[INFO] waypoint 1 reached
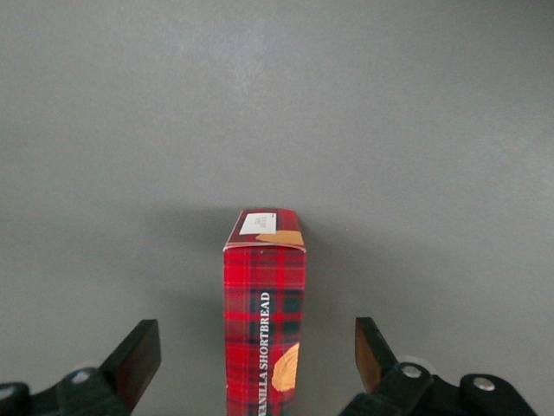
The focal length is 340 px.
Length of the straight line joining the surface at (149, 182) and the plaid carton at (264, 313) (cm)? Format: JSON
{"result_cm": 15.0}
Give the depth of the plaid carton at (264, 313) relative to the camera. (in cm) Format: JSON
{"result_cm": 16.9}
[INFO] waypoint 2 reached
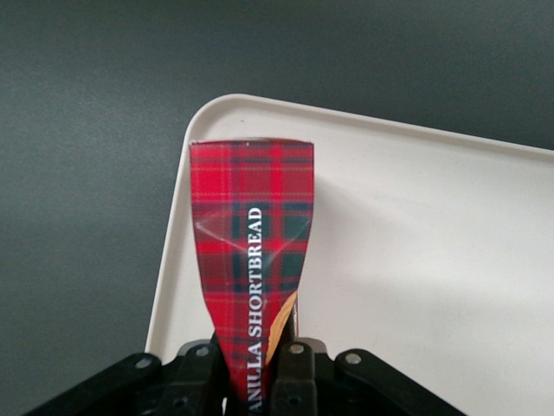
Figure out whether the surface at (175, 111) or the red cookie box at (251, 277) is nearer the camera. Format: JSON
{"result": "red cookie box at (251, 277)"}
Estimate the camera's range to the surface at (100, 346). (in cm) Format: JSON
{"result_cm": 22.9}
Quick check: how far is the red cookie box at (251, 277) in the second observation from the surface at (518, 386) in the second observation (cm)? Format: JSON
{"result_cm": 22.5}
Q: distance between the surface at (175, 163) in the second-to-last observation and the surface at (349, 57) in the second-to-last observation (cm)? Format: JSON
{"result_cm": 15.3}
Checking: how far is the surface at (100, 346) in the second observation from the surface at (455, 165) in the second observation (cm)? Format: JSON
{"result_cm": 27.2}
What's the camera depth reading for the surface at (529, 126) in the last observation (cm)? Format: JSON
{"result_cm": 22.8}
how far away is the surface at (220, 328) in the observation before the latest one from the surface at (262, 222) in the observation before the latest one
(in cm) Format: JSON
{"result_cm": 12.2}
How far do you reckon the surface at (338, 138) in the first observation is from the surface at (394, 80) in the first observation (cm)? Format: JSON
{"result_cm": 5.9}
